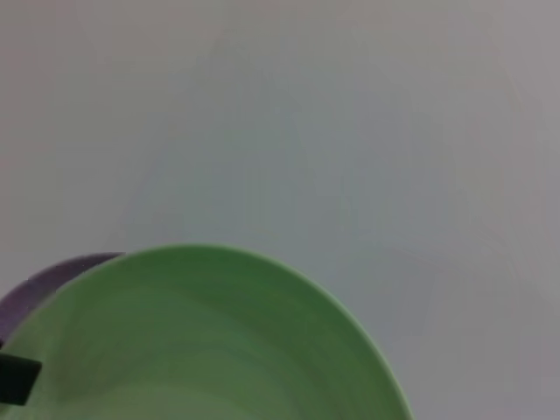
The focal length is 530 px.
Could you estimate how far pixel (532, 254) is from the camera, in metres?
0.532 metres, roughly.

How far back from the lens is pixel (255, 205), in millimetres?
Estimated at 568 millimetres.

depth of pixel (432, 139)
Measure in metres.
Approximately 0.571 metres.

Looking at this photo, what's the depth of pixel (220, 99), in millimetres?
I'd say 601 millimetres.

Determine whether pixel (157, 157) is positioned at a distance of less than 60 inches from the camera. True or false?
true

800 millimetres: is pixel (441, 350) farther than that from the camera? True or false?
false

